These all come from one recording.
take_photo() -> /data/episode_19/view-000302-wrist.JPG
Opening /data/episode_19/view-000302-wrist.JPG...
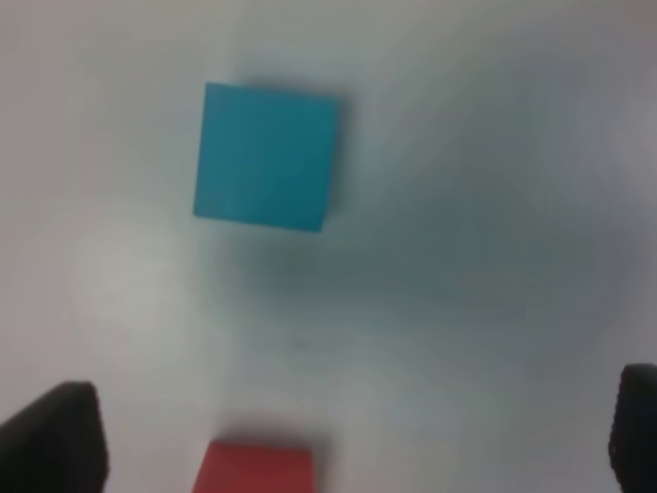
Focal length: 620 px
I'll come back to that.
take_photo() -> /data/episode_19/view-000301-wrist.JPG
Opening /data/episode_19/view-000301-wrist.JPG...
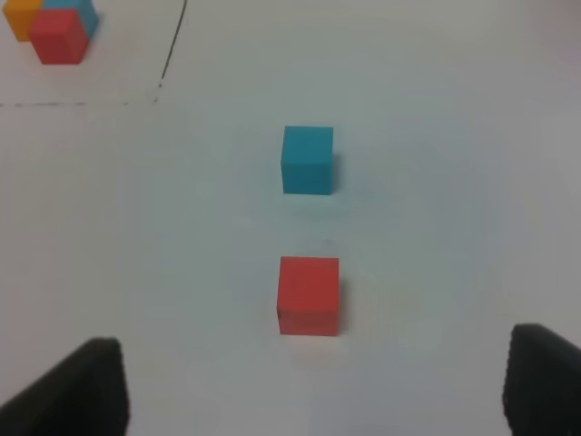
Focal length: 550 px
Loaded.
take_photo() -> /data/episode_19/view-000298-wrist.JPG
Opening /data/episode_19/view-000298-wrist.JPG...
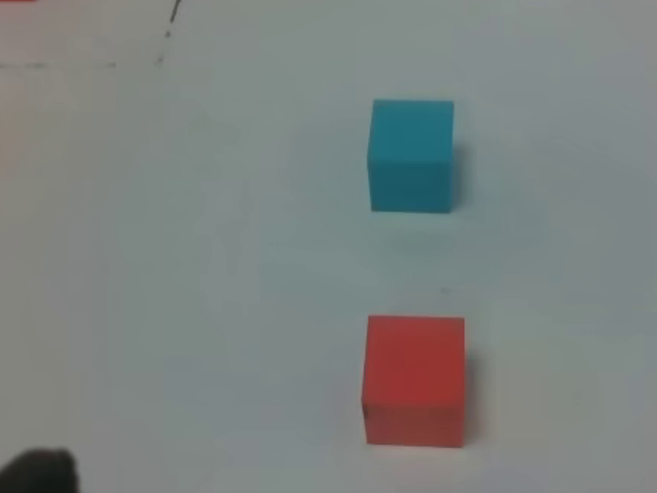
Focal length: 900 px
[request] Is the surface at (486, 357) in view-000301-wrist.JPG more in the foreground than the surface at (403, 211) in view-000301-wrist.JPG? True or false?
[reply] True
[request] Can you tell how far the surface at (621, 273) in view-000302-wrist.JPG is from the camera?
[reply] Around 23.2 centimeters
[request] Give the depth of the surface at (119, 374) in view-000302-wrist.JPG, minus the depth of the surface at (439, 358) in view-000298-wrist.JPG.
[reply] -13.4 centimeters
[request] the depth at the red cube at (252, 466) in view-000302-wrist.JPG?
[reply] Around 21.6 centimeters
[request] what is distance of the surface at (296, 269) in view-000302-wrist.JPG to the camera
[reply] Around 22.6 centimeters
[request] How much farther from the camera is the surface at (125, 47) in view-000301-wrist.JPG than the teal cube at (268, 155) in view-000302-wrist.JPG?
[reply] 41.0 centimeters
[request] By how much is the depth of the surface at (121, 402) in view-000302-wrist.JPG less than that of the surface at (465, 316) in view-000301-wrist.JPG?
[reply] 15.8 centimeters
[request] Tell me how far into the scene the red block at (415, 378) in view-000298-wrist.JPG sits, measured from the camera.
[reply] Around 35.6 centimeters
